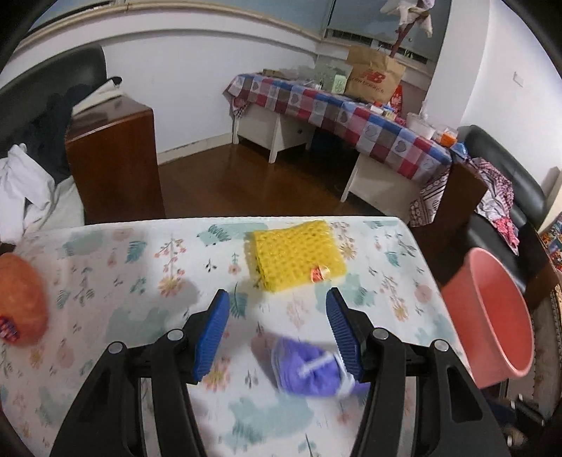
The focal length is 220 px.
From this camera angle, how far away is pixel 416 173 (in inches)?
30.97

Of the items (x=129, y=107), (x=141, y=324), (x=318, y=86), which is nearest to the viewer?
(x=141, y=324)

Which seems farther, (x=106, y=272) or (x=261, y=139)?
(x=261, y=139)

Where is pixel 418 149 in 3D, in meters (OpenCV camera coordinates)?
(0.590, -0.379, 0.724)

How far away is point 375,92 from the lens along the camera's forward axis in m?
0.960

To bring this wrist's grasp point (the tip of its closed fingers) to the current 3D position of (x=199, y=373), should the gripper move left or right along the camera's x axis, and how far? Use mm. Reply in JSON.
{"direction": "left", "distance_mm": 28}

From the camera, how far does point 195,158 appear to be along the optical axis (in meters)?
1.236

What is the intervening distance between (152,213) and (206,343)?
1.478 feet

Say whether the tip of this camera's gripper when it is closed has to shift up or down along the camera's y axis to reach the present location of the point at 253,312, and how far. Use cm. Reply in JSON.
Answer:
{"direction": "down", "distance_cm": 2.3}

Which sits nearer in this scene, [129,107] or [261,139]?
[129,107]

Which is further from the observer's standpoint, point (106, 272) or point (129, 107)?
point (129, 107)

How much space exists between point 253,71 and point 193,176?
85.3 centimetres

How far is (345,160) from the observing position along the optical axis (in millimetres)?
1607

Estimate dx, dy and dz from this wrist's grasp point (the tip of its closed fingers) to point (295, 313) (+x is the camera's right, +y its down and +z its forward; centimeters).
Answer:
(1.3, 2.6, 3.9)

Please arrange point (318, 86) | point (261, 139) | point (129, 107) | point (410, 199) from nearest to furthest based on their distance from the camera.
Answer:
point (129, 107) → point (410, 199) → point (318, 86) → point (261, 139)

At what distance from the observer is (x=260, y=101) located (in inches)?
43.07

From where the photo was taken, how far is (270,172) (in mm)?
1257

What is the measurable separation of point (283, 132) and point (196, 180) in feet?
1.981

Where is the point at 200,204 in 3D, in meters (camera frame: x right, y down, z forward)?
(-0.372, -0.163, 0.968)

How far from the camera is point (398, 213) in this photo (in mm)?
982

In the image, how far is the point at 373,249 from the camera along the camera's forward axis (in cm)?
22.9

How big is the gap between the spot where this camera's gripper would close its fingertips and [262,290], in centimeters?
4.9

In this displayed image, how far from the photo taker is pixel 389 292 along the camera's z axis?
199 millimetres

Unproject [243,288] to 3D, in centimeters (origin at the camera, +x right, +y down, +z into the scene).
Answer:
(-3.0, 4.1, 17.4)

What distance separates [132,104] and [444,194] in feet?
3.549

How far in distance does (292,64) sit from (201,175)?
1.185m

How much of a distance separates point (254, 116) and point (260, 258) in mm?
1327
